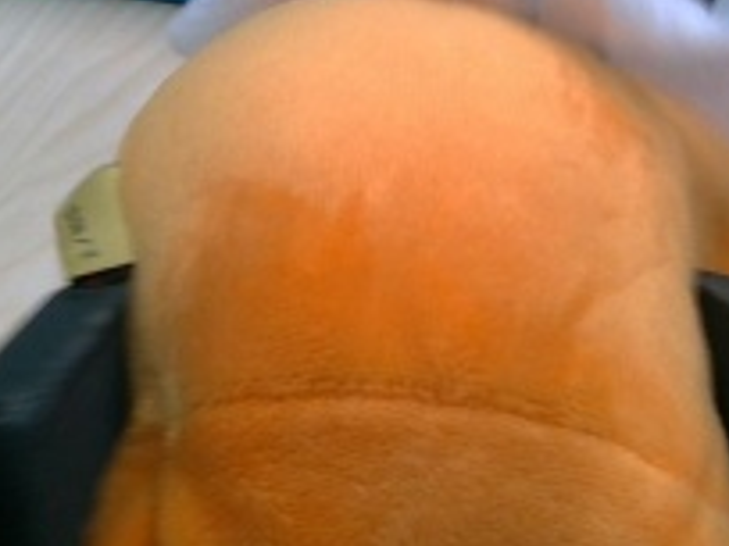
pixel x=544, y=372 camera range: 0.07 m
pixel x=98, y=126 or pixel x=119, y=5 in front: pixel x=98, y=126
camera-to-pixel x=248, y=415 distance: 0.07 m
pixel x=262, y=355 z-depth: 0.07 m
